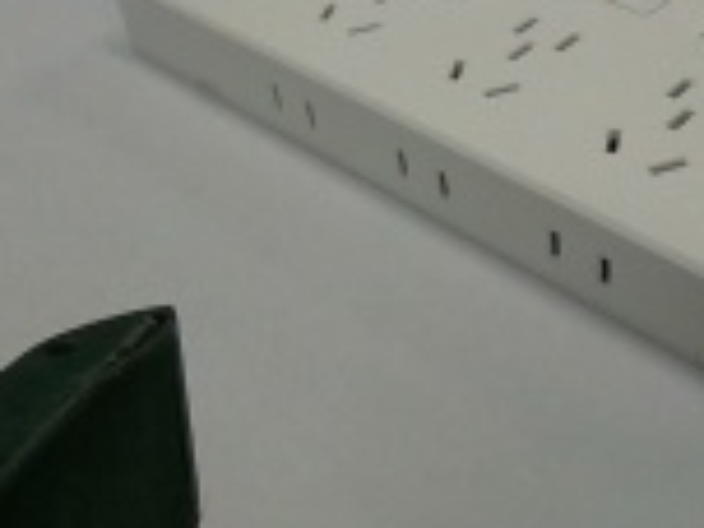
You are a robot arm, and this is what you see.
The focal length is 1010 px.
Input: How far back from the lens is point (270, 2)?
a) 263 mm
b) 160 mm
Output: a) 263 mm
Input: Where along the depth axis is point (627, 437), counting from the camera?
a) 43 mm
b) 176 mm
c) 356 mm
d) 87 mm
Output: b) 176 mm
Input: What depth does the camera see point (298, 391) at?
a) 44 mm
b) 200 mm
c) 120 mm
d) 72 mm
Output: b) 200 mm
